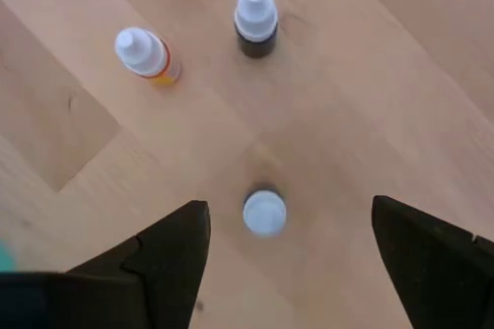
If a robot misplaced the dark bottle seen at (255, 20) onto the orange-labelled bottle seen at (147, 55)'s location, which direction in the image fixes it, left or right?
Options: left | right
right
After rotating this photo by 360 degrees, is the dark bottle seen at (255, 20) to the left or right of the orange-labelled bottle seen at (147, 55)?
Options: left | right
right
